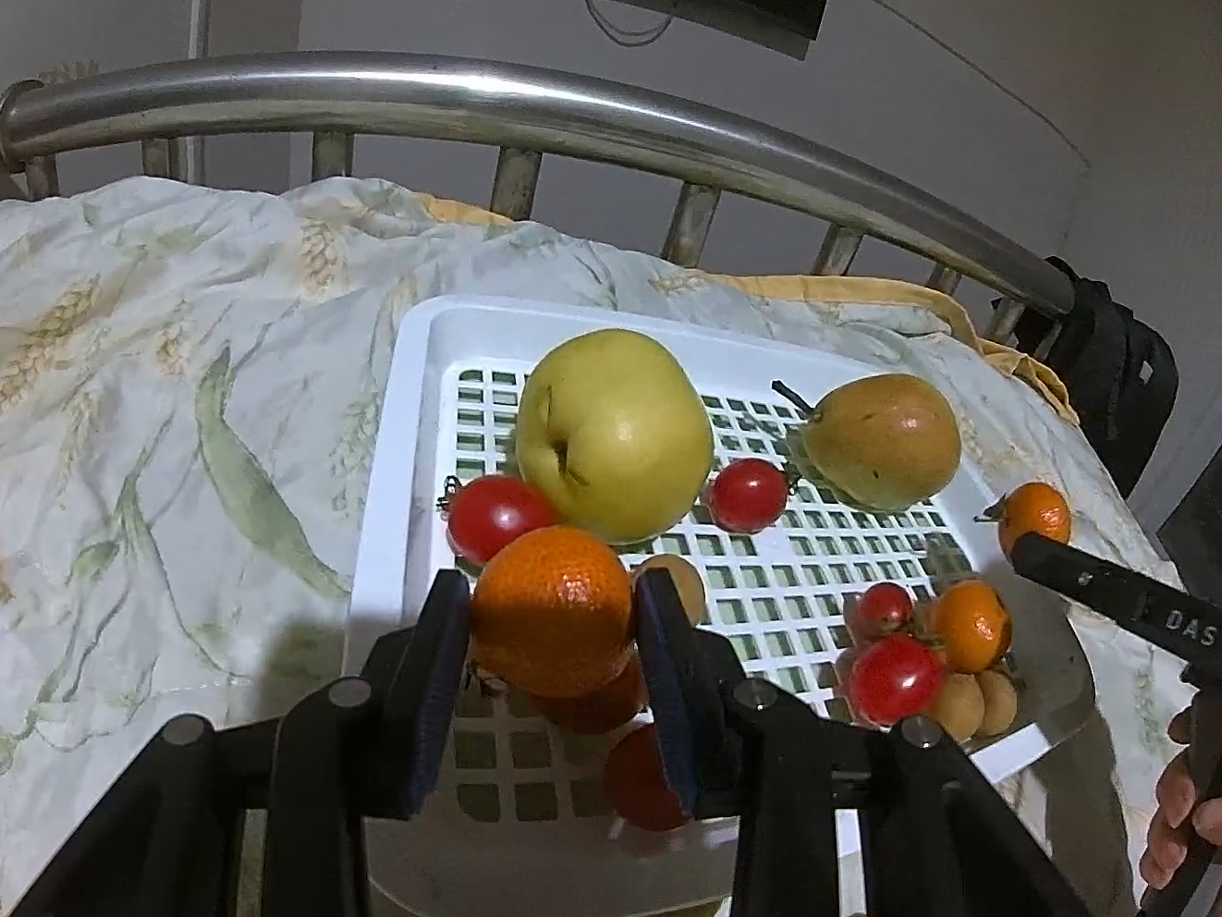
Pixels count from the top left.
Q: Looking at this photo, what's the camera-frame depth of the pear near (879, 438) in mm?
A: I'd estimate 223 mm.
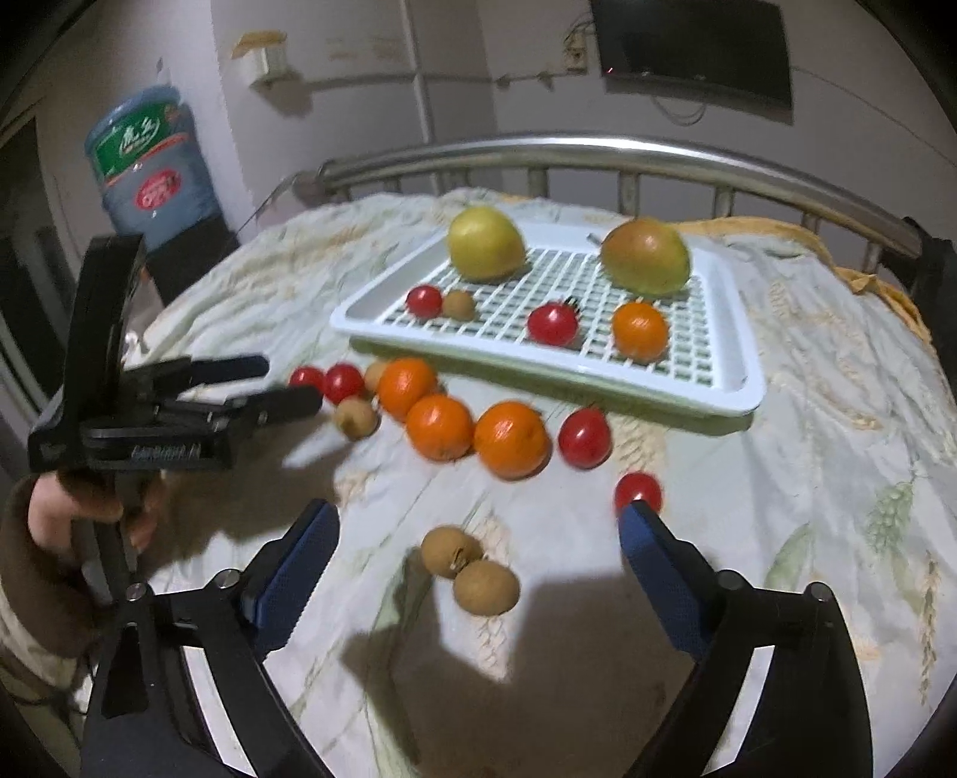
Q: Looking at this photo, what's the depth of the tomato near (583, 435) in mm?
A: I'd estimate 180 mm.
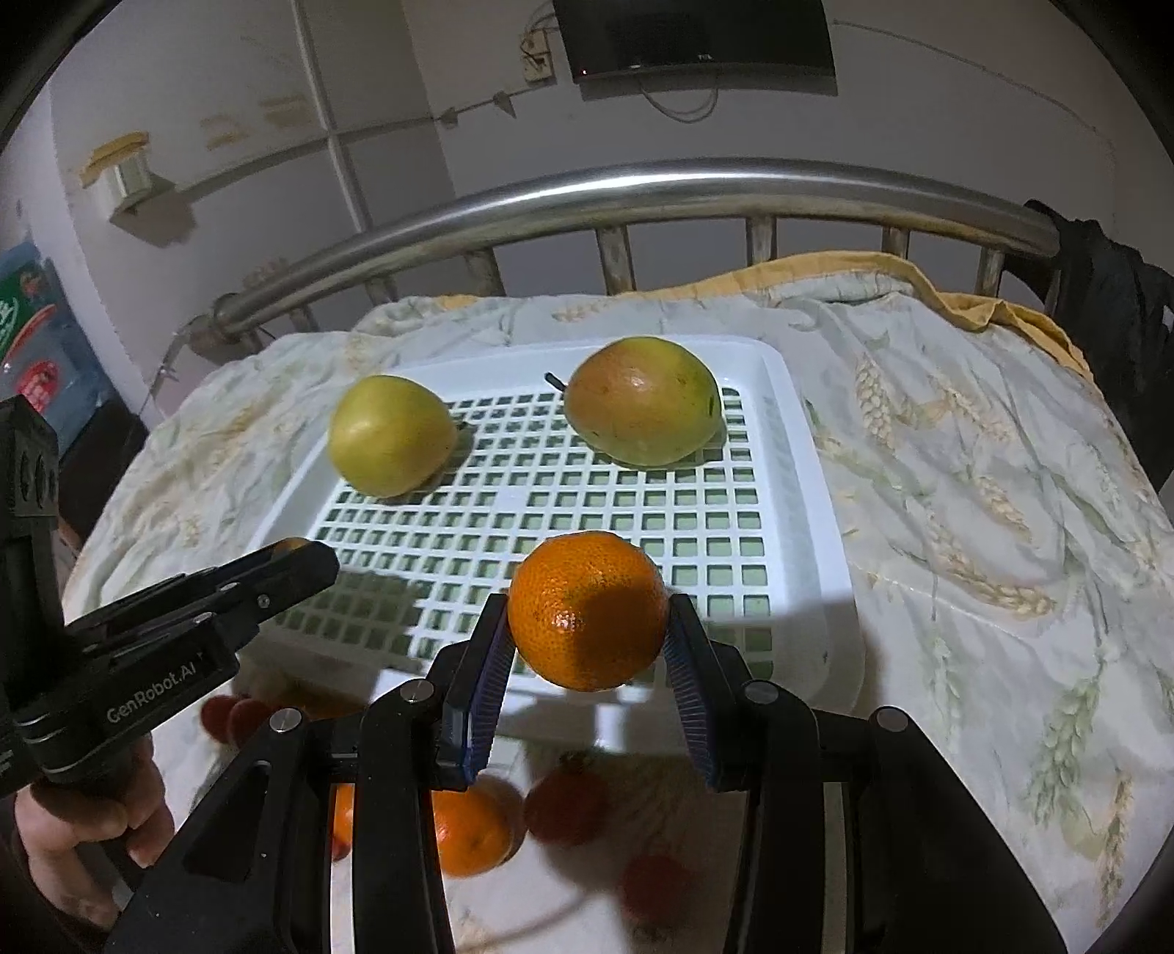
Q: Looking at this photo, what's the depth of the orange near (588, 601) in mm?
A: I'd estimate 99 mm.
